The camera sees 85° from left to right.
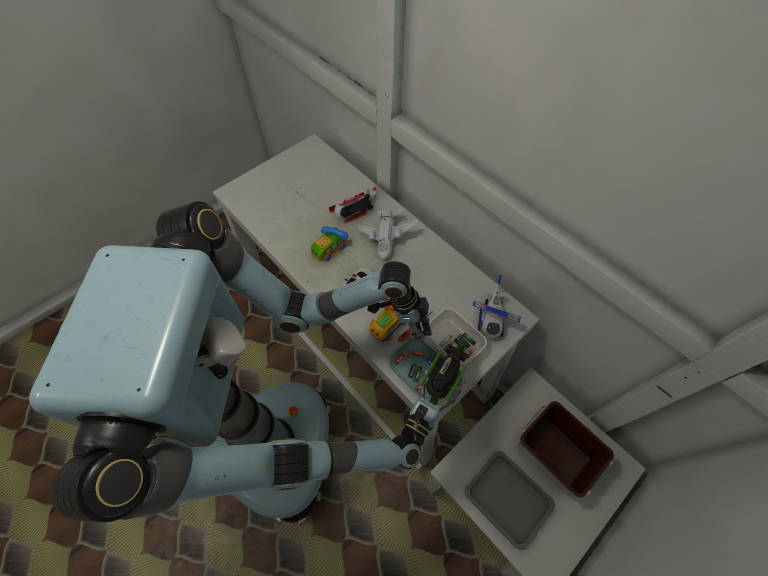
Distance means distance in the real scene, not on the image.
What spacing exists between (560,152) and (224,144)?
6.278 feet

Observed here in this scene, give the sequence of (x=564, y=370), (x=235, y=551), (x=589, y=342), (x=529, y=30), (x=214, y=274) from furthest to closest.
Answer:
(x=235, y=551)
(x=564, y=370)
(x=589, y=342)
(x=529, y=30)
(x=214, y=274)

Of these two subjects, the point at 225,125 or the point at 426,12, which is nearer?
the point at 426,12

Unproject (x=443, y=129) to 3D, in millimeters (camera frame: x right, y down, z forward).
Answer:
(180, -480, 1278)

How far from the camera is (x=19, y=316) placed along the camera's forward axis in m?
2.16

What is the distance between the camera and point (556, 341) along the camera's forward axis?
1486 millimetres

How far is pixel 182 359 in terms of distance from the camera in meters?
0.69

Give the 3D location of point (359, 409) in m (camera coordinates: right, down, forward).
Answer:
(-0.115, 0.570, 1.978)

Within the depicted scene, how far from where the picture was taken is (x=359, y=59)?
138.3 centimetres

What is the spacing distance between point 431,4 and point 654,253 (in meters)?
0.81

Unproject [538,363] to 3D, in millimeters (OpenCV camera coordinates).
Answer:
(610, 298, 1665)

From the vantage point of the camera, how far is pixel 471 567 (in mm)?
1669

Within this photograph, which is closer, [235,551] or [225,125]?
[235,551]

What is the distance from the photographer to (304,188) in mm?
1672

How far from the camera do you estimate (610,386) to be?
1406 mm

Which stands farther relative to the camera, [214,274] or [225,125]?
[225,125]

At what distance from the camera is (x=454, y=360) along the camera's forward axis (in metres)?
1.13

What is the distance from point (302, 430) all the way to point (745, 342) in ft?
4.65

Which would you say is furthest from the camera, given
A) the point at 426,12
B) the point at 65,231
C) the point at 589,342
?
the point at 65,231

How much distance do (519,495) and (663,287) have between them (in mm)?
813

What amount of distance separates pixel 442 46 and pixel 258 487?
1.12 metres

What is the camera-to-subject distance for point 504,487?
1.40 meters

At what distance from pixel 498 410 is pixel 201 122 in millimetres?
1966
